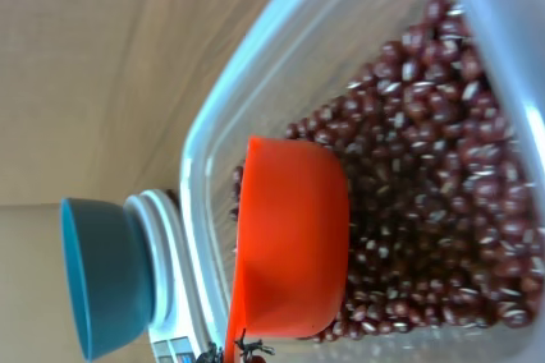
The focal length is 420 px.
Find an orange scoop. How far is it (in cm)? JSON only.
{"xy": [292, 224], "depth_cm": 10.7}
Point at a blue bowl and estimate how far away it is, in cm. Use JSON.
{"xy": [110, 280], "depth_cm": 35.8}
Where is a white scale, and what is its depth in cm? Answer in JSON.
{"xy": [178, 334], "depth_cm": 40.2}
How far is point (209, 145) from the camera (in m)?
0.178
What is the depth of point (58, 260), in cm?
115.0
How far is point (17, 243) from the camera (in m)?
1.109
